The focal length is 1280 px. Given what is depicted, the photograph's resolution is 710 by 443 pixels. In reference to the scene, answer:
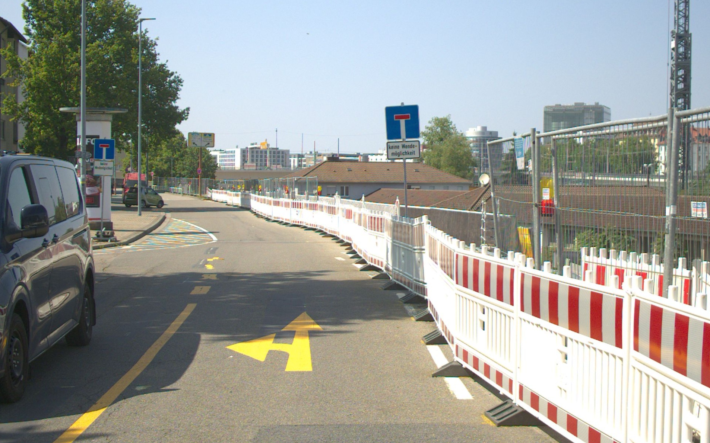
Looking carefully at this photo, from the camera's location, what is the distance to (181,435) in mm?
8214

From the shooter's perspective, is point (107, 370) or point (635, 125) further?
point (107, 370)

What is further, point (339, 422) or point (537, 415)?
point (339, 422)

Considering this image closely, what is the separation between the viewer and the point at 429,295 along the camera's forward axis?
53.1ft

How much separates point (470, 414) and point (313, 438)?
137 centimetres

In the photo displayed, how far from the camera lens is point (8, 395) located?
9558 mm

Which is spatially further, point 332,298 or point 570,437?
point 332,298

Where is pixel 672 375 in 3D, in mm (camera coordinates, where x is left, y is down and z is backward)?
(-1460, 704, -5874)

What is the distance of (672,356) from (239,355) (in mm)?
6795

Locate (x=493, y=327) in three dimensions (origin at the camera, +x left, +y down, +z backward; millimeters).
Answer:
(-1036, 795, -9591)

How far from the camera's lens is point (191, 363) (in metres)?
11.5

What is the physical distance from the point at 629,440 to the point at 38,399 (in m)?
5.15

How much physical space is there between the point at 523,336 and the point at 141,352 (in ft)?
16.8

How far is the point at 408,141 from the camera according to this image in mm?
22502

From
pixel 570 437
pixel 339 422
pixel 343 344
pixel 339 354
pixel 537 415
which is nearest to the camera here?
pixel 570 437

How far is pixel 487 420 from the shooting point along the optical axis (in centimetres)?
863

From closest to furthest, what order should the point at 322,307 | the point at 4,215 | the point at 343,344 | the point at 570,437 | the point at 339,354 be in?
the point at 570,437 → the point at 4,215 → the point at 339,354 → the point at 343,344 → the point at 322,307

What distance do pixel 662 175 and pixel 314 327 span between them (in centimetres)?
693

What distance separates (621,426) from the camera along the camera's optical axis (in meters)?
6.51

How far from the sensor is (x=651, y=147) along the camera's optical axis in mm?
8072

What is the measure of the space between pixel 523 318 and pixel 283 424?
1.75 meters

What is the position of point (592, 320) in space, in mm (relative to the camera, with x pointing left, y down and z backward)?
(-1297, 538, -6965)

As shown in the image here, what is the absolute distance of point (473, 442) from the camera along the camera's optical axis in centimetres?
789
